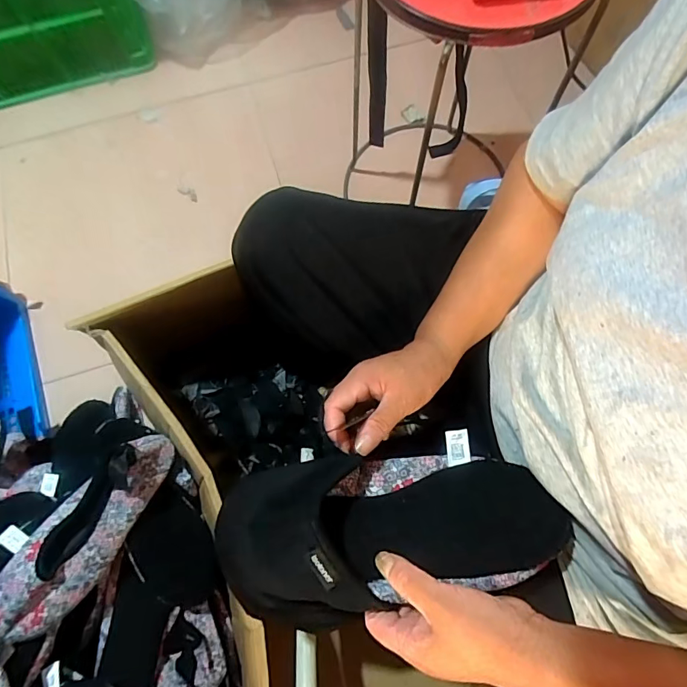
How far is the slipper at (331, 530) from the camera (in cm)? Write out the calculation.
Edge pixels: (222, 573), (556, 502)
True size parallel to the image plane ~ 28.0 cm
Size in pixels = sqrt((556 - 222)**2 + (573 - 502)**2) = 341 px
Focal length ~ 450 px
Depth = focal length * true size / size in pixels = 450 * 28.0 / 341 = 37.0 cm
